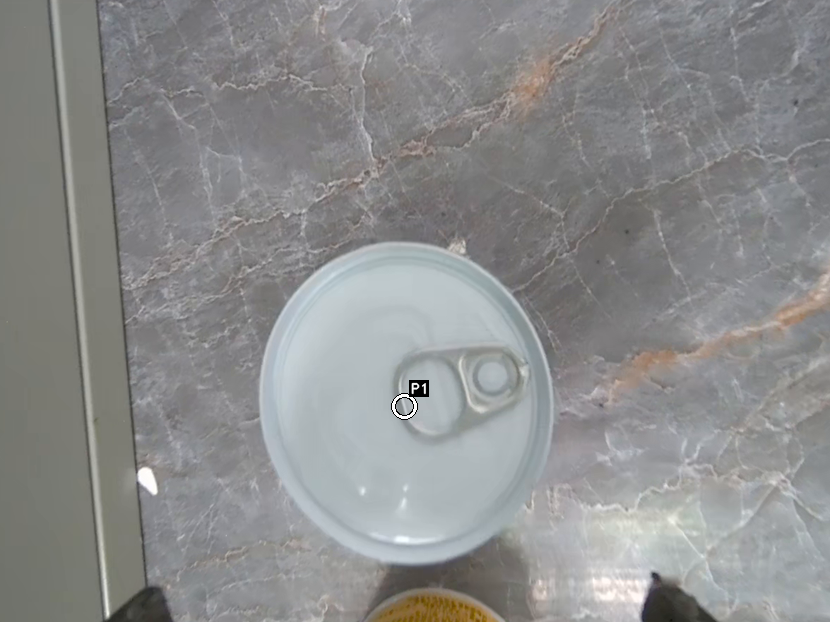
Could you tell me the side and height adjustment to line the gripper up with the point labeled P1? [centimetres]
right by 0.1 cm and up by 1.8 cm
